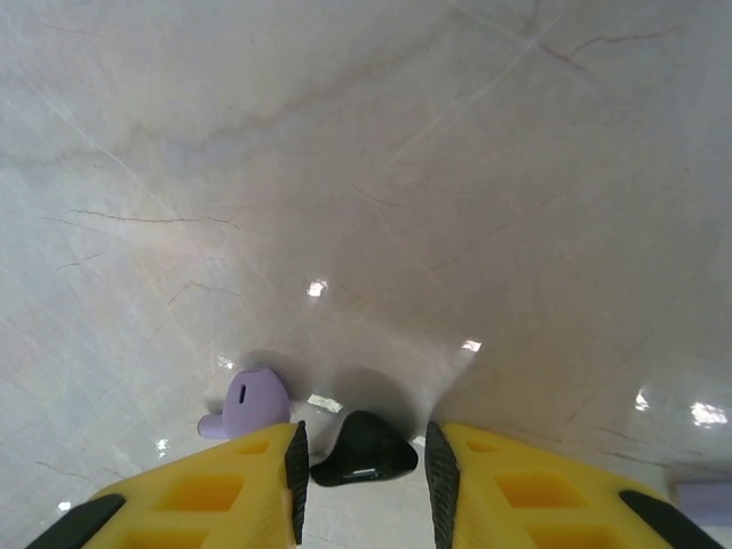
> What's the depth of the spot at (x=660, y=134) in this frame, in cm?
The camera is 5.6 cm from the spot at (x=660, y=134).
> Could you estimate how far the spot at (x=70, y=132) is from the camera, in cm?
The depth is 9.1 cm.
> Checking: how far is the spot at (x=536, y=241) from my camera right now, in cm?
Somewhere near 6.7 cm.
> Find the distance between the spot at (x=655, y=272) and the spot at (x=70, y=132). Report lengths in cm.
Around 10.8 cm.
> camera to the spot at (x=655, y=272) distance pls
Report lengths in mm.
Around 63 mm.
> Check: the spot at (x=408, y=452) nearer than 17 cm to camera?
Yes.
